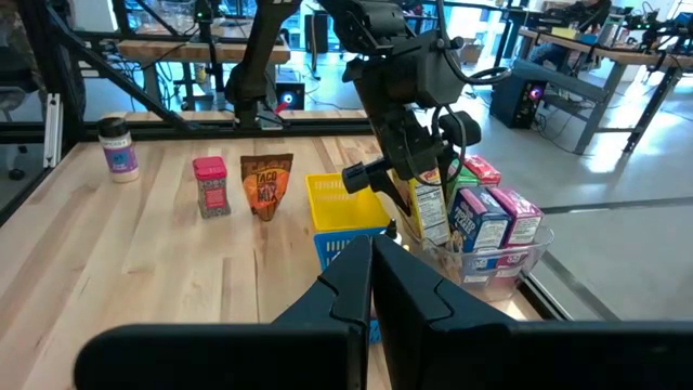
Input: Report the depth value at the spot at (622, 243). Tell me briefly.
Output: From the lens, the spot at (622, 243) is about 201.0 cm away.
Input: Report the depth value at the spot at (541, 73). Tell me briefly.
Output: From the lens, the spot at (541, 73) is about 307.7 cm away.
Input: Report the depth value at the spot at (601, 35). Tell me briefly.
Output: From the lens, the spot at (601, 35) is about 265.1 cm away.
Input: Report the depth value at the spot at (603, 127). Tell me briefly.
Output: From the lens, the spot at (603, 127) is about 296.2 cm away.
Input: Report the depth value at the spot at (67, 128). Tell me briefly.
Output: From the lens, the spot at (67, 128) is about 71.8 cm away.
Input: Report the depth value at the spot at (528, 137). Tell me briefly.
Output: From the lens, the spot at (528, 137) is about 320.5 cm away.
